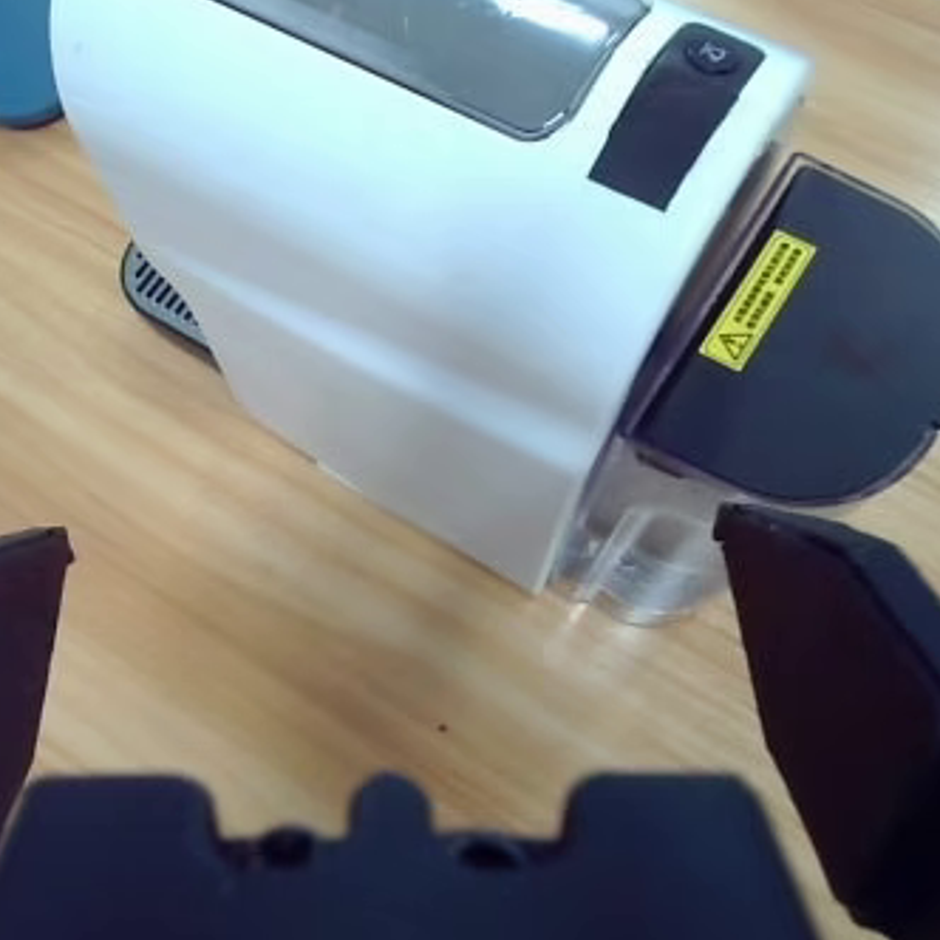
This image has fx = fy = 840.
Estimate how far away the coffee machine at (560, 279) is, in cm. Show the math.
Actual size ≈ 26.3 cm
Edges: (55, 69), (936, 435)
Size in pixels = √((936 − 55)² + (435 − 69)²) = 954 px
Depth = focal length × actual size ÷ size in pixels = 840 × 26.3 ÷ 954 = 23.2 cm
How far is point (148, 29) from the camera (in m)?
0.219
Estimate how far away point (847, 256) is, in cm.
23.3
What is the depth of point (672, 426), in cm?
22.3
